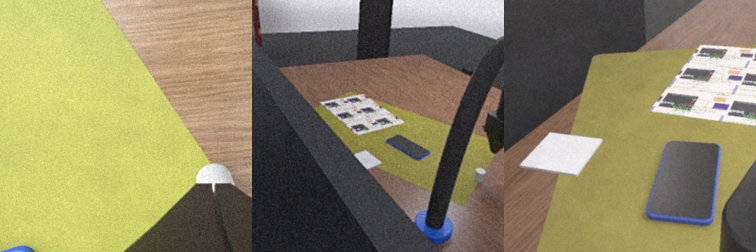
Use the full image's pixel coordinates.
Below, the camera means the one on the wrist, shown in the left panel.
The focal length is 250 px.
<question>Which is further off, point <113, 149> or point <237, 45>? Answer in a sentence.</question>
<answer>My answer is point <113, 149>.</answer>
<question>Which is further off, point <42, 27> or point <250, 57>? Answer in a sentence.</question>
<answer>My answer is point <42, 27>.</answer>
<question>Which is further off, point <27, 113> or point <28, 0>? Answer in a sentence.</question>
<answer>My answer is point <27, 113>.</answer>
<question>I want to know how far point <238, 148> is from the camera. In mm, please. Tell me briefly.</question>
<answer>About 169 mm from the camera.</answer>
